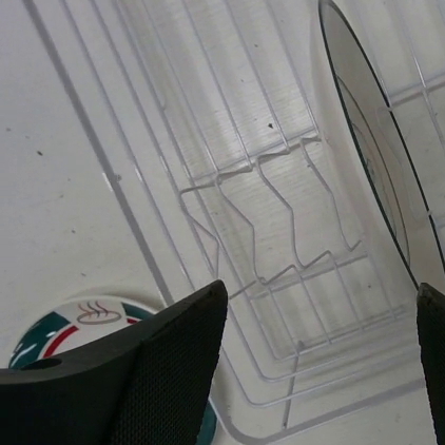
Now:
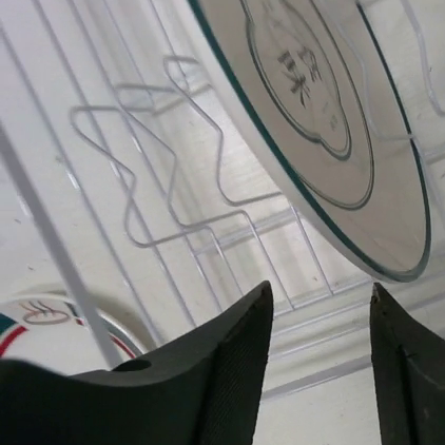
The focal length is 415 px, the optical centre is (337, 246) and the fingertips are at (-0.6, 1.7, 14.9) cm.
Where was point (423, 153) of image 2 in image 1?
[437, 221]
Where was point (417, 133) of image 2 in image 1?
[432, 209]
